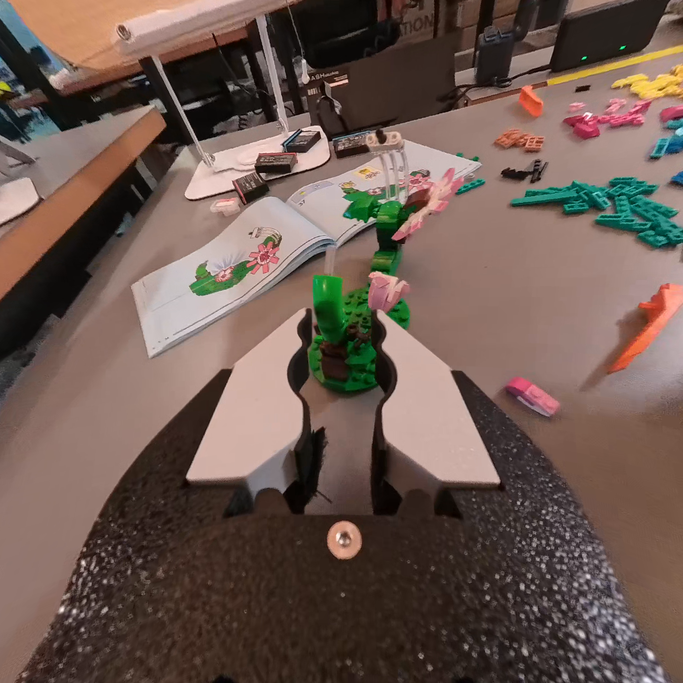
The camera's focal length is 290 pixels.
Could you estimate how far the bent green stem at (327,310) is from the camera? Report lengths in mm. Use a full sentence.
The bent green stem at (327,310) sits 143 mm from the camera.
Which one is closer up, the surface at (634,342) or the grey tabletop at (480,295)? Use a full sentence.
Of the two, the surface at (634,342) and the grey tabletop at (480,295), the one nearest the camera is the surface at (634,342).
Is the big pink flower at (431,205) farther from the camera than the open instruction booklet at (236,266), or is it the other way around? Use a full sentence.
Of the big pink flower at (431,205) and the open instruction booklet at (236,266), the one with the larger depth is the open instruction booklet.
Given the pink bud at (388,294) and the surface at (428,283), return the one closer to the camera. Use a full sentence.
Depth-wise, of the pink bud at (388,294) and the surface at (428,283), the nearer is the pink bud at (388,294).
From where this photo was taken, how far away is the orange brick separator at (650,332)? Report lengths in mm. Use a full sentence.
The camera is separated from the orange brick separator at (650,332) by 155 mm.
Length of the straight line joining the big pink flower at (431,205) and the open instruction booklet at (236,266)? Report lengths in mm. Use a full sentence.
The big pink flower at (431,205) and the open instruction booklet at (236,266) sit about 197 mm from each other.
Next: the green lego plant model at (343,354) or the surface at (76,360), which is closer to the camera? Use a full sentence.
Of the green lego plant model at (343,354) and the surface at (76,360), the lower depth value goes to the green lego plant model at (343,354).
